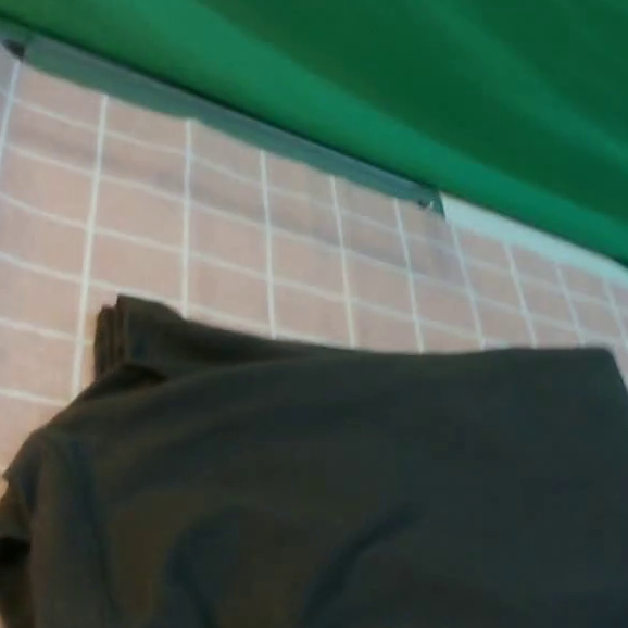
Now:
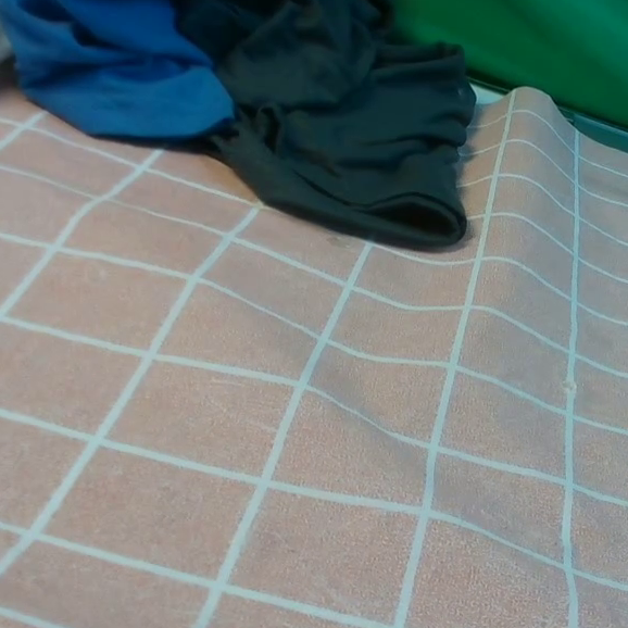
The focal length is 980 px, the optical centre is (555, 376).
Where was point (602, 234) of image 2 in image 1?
[24, 206]
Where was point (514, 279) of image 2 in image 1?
out of view
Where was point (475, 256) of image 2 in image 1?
out of view
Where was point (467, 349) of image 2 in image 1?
out of view
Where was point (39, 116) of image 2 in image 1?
out of view
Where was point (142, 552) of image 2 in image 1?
out of view
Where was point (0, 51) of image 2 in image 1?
out of view
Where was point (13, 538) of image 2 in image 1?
out of view
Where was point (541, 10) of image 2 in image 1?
out of view
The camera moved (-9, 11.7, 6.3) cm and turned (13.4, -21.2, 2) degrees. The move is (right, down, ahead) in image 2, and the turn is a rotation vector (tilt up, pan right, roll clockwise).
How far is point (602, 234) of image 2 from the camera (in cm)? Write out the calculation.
Match in image 1: (24, 206)
Lens distortion: small
Without the rotation = (24, 206) rotated by (-13.4, 21.2, -2) degrees = (433, 456)
Shift in y = 456 − 234 = 222 px
Pixels from centre = 456 − 376 = 80 px
Depth = (focal length × move down − pixels from centre × move ahead) / shift = (980 × 11.7 − 80 × 6.3) / 222 = (11466 − 504) / 222 = 10962 / 222 = 49.4 cm
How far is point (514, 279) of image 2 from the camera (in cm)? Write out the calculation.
Match in image 1: out of view, so can't triangulate
Depth by eye ≈ 40.6 cm
